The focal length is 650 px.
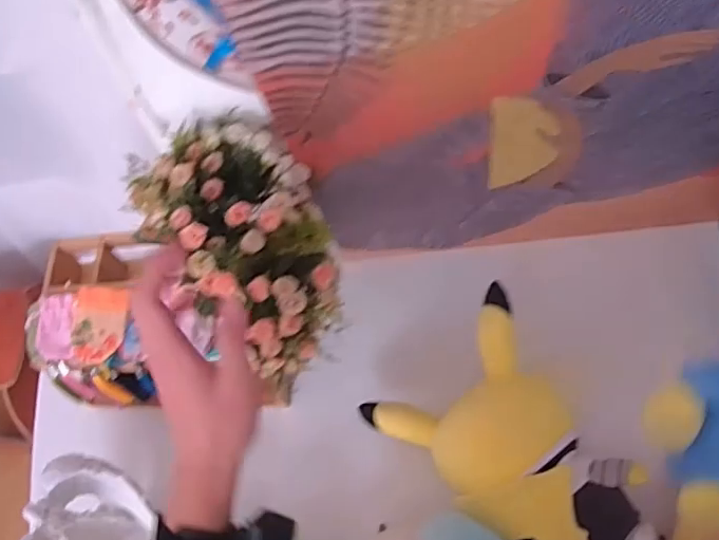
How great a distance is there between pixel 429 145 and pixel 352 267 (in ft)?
0.726

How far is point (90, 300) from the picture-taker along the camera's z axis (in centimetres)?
77.2

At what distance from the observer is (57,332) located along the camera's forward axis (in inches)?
30.12

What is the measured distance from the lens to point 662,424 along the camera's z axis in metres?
0.418

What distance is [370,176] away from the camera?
72.4 cm

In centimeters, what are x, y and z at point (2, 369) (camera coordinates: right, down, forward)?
(-95.8, 25.2, 151.8)

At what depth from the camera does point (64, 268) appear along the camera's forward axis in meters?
0.854

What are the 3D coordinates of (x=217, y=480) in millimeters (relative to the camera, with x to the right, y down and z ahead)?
(-99, 136, 411)

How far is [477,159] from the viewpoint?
69.9cm

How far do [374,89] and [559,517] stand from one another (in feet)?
1.561

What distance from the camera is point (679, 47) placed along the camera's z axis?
50.8 centimetres

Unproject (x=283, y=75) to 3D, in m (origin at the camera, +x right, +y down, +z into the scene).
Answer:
(-0.072, -0.168, 0.553)

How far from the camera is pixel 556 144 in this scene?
26.58 inches

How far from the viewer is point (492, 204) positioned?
31.85 inches
